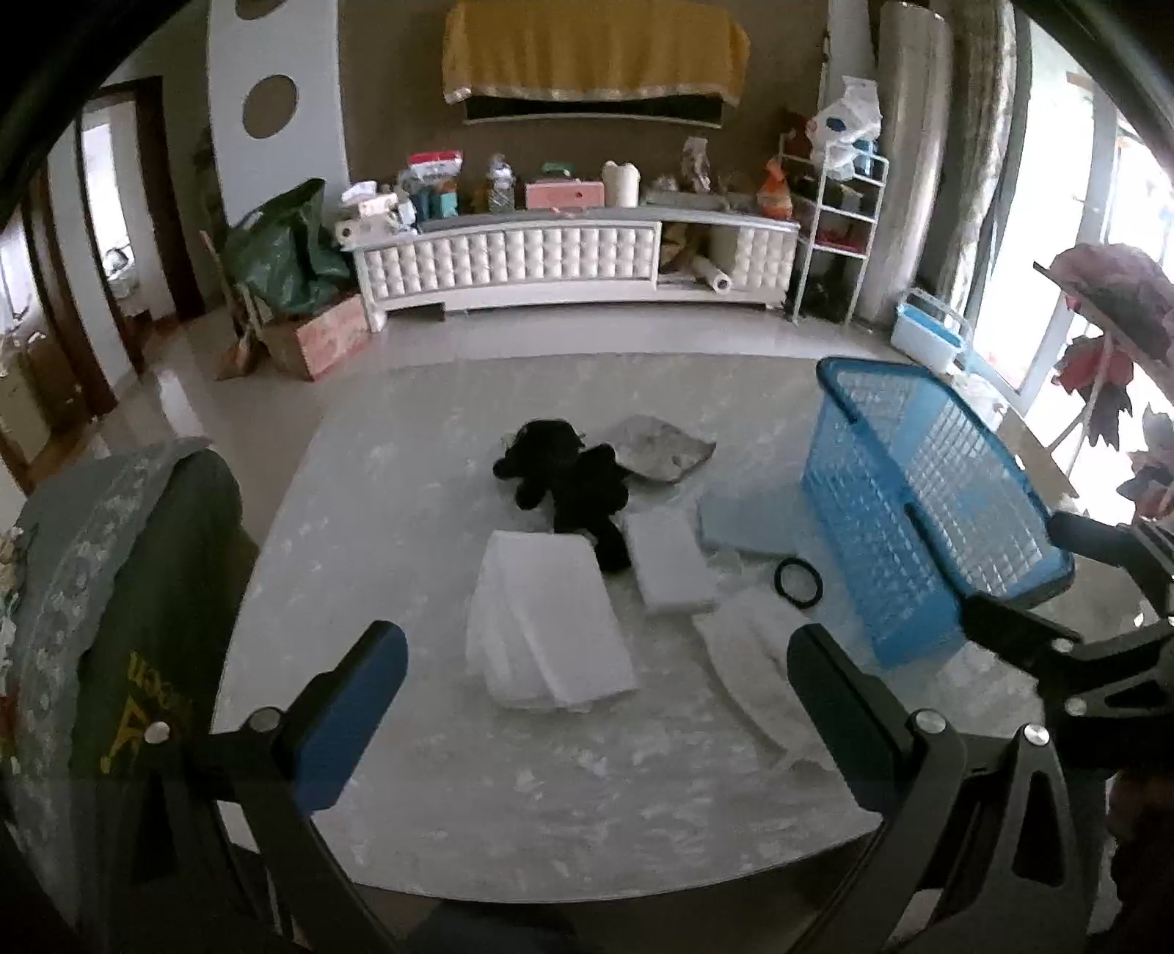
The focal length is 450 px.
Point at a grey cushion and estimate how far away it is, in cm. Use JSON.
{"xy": [660, 448], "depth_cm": 45.4}
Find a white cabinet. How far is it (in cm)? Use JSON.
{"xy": [572, 257], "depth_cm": 147.5}
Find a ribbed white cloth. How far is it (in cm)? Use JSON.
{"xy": [748, 660], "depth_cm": 30.1}
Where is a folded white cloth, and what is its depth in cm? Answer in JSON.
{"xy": [547, 624], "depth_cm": 28.5}
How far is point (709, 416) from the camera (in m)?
0.50
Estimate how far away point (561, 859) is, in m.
0.20
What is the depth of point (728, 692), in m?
0.28
